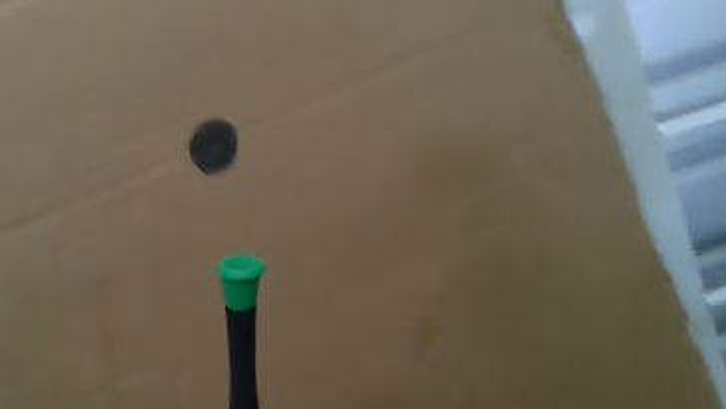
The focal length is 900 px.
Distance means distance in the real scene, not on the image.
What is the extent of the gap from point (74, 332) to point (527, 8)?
0.765ft

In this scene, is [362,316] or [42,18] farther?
[362,316]

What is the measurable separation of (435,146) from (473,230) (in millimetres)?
39

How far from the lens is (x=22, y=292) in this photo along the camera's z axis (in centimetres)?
36.9

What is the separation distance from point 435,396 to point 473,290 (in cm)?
4.9

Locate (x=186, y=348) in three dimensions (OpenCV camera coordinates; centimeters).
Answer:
(-7.5, 6.2, 37.9)

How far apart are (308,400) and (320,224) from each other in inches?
3.02

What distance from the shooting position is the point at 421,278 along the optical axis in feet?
1.278

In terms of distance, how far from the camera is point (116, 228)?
0.371m

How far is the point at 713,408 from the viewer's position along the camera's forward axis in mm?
415

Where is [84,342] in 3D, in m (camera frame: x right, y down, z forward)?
(-0.119, 0.059, 0.374)

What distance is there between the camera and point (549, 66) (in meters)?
0.389

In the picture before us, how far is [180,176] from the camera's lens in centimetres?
37.2

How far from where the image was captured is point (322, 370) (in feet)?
1.271

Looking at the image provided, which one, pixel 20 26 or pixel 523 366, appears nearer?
pixel 20 26

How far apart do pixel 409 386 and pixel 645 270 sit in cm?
11.2

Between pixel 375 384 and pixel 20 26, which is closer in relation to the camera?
pixel 20 26

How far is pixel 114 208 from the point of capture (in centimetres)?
37.0

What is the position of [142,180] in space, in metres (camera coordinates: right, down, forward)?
(-0.092, -0.010, 0.371)

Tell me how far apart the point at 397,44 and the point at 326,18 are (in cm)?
3.2

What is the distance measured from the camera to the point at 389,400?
0.393 meters
